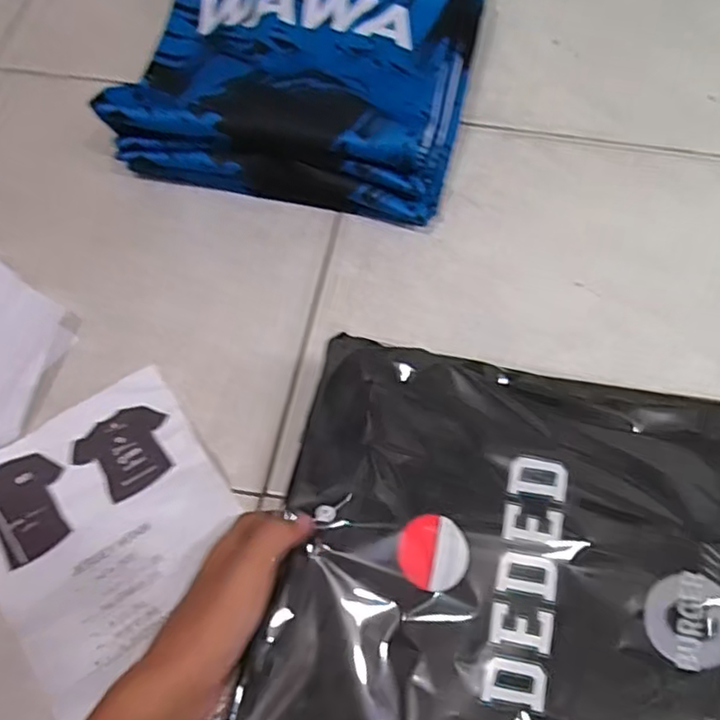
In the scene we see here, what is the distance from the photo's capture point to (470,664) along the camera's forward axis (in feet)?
1.18

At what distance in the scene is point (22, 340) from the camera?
55.9cm

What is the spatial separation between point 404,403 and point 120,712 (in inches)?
9.46

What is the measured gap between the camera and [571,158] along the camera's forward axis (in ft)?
2.08

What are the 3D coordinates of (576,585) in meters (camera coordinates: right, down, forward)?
(0.133, 0.138, 0.376)

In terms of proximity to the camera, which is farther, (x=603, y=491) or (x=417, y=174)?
(x=417, y=174)

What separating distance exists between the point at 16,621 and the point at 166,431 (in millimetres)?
167

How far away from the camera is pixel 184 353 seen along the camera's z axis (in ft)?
1.86

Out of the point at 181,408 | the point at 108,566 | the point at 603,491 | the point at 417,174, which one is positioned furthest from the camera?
the point at 417,174

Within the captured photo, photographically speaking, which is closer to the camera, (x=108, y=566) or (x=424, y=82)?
(x=108, y=566)

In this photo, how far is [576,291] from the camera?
0.56m

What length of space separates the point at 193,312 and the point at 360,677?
0.35 m

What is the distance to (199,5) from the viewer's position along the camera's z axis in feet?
2.33

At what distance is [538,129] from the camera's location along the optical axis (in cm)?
66.3

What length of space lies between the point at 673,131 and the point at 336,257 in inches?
14.20

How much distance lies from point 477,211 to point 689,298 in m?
0.20

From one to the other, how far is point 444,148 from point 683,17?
1.135ft

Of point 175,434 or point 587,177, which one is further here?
point 587,177

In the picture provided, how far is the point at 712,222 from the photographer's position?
578 millimetres

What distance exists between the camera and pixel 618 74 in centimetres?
69.6

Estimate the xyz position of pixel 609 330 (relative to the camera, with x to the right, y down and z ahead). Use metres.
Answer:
(0.212, -0.024, 0.542)

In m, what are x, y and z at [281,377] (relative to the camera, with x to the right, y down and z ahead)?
(-0.063, 0.016, 0.543)

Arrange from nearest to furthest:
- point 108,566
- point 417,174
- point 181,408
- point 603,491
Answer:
point 603,491, point 108,566, point 181,408, point 417,174
